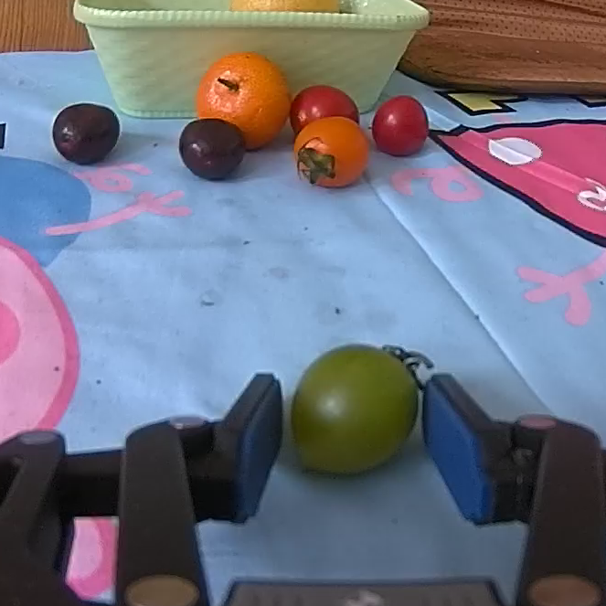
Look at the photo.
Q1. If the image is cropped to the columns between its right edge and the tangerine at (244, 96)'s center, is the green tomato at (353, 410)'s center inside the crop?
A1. yes

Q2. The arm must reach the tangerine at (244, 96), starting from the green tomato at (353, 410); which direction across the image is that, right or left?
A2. left

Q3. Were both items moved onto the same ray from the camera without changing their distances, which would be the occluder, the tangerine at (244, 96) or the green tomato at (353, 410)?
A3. the green tomato

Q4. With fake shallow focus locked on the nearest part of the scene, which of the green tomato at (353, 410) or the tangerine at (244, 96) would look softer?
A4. the tangerine

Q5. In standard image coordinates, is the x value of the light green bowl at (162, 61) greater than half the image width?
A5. no

